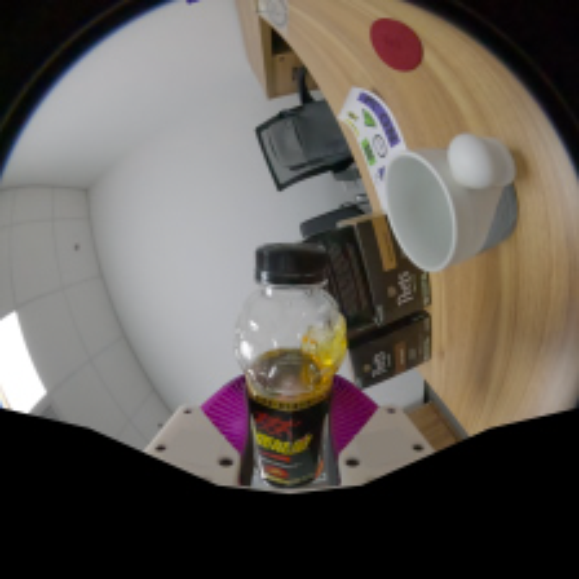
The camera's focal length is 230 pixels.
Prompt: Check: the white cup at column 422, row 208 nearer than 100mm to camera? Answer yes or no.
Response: no

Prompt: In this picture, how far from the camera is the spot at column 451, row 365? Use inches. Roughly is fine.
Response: about 10in

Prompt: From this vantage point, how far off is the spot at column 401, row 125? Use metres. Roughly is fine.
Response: about 0.19m

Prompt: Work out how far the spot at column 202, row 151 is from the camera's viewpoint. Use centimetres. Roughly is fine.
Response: about 134cm

